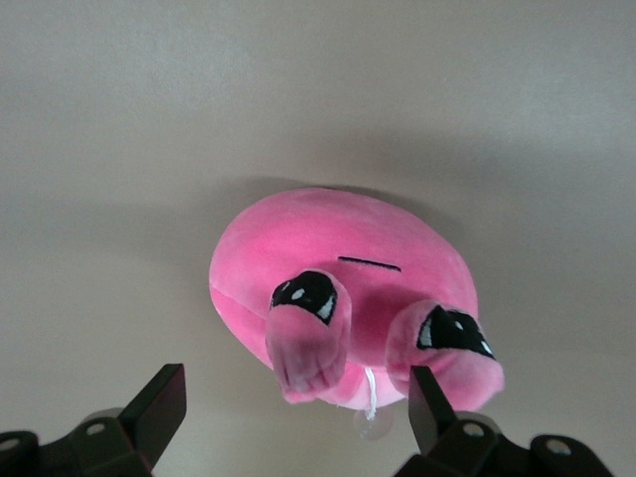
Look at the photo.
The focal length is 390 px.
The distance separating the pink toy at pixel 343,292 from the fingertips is 48 millimetres.
